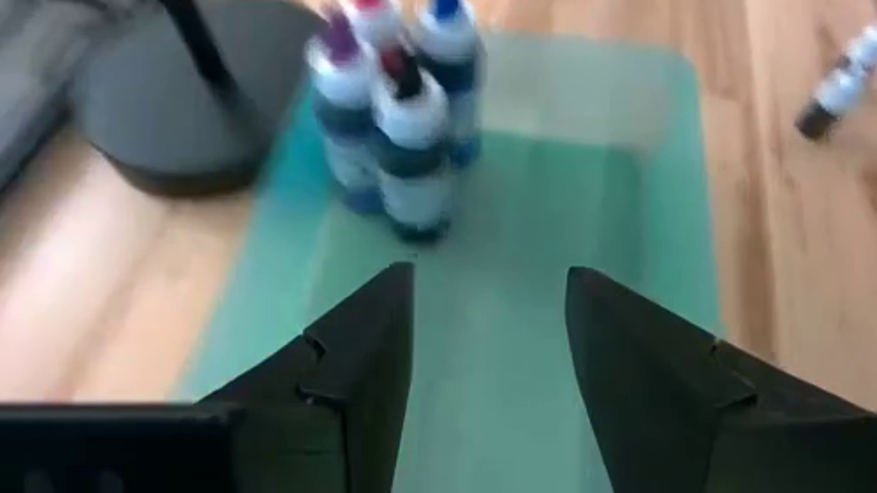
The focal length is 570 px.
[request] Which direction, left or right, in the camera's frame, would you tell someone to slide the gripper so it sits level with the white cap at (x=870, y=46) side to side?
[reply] Right
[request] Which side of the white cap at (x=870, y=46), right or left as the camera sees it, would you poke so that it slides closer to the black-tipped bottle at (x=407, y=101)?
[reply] Right
